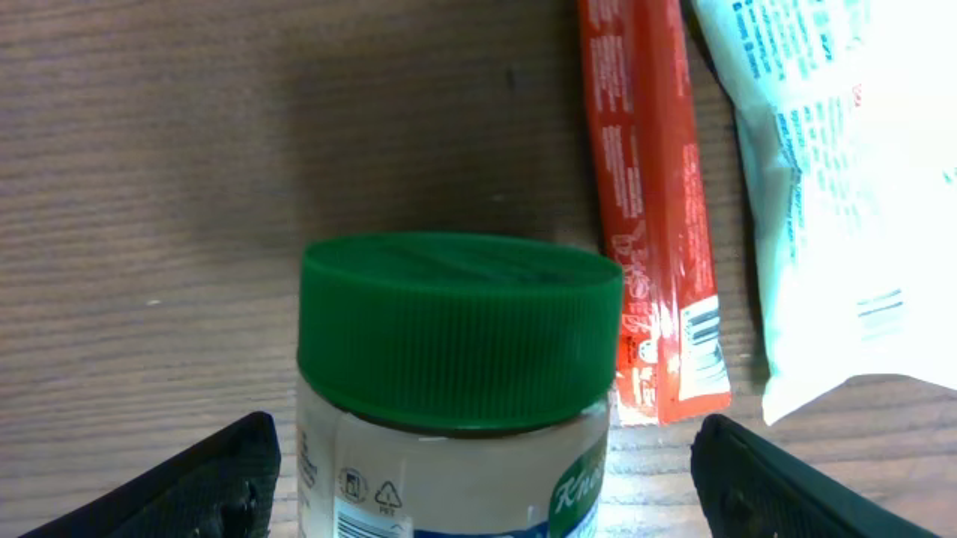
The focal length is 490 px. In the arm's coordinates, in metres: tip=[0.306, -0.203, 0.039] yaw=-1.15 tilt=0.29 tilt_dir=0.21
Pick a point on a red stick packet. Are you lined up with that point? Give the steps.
Red stick packet: at (673, 386)
Going straight down, the gripper lands at: (477, 441)
Offset right in the picture ~ 0.057 m
Offset up in the picture ~ -0.005 m (as if seen from straight overhead; perspective puts the point's pixel above the landing spot)
Picture right, in the arm's axes = (cos(yaw), sin(yaw)) = (cos(-1.15), sin(-1.15)) = (0.408, -0.913)
Picture up, in the arm's axes = (-sin(yaw), cos(yaw)) = (0.913, 0.408)
Move = offset right * picture right + offset up * picture up = 0.057 * (0.408, -0.913) + (-0.005) * (0.913, 0.408) = (0.019, -0.054) m
Target = tip + move = (0.306, -0.203) + (0.019, -0.054) = (0.325, -0.257) m
Length of the move = sqrt(0.019**2 + (-0.054)**2) = 0.057 m
Lined up (within 0.02 m)? 0.057 >= 0.02, so no
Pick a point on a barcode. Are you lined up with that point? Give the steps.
Barcode: at (703, 359)
Going straight down, the gripper lands at: (477, 441)
Offset right in the picture ~ 0.065 m
Offset up in the picture ~ 0.003 m
Picture right, in the arm's axes = (cos(yaw), sin(yaw)) = (cos(-1.15), sin(-1.15)) = (0.408, -0.913)
Picture up, in the arm's axes = (-sin(yaw), cos(yaw)) = (0.913, 0.408)
Move = offset right * picture right + offset up * picture up = 0.065 * (0.408, -0.913) + 0.003 * (0.913, 0.408) = (0.029, -0.058) m
Target = tip + move = (0.306, -0.203) + (0.029, -0.058) = (0.335, -0.261) m
Length of the move = sqrt(0.029**2 + (-0.058)**2) = 0.065 m
Lined up (within 0.02 m)? 0.065 >= 0.02, so no
